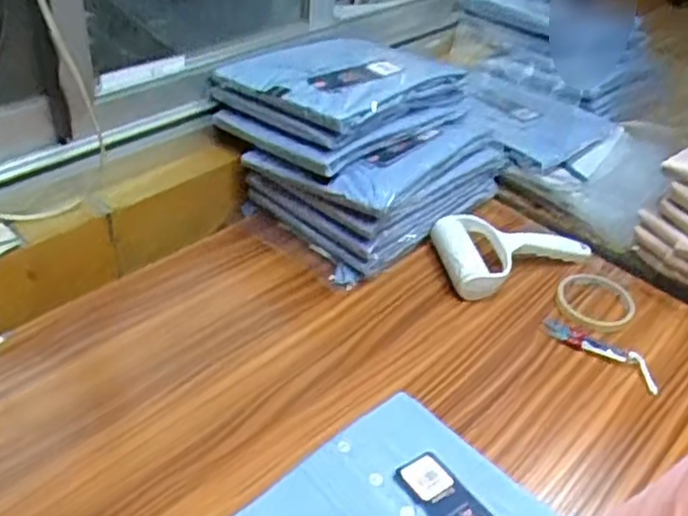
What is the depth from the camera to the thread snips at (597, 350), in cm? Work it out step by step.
Edges: (543, 321), (659, 389)
Physical size parallel to the image plane ≈ 14.5 cm
Size in pixels = √((659 − 543)² + (389 − 321)²) = 134 px
Focal length ≈ 680 px
Distance = focal length × physical size ÷ size in pixels = 680 × 14.5 ÷ 134 = 73.6 cm
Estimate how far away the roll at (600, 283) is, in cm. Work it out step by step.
Edges: (558, 285), (633, 316)
Physical size parallel to the image plane ≈ 9.6 cm
Size in pixels = √((633 − 558)² + (316 − 285)²) = 81 px
Distance = focal length × physical size ÷ size in pixels = 680 × 9.6 ÷ 81 = 80.6 cm
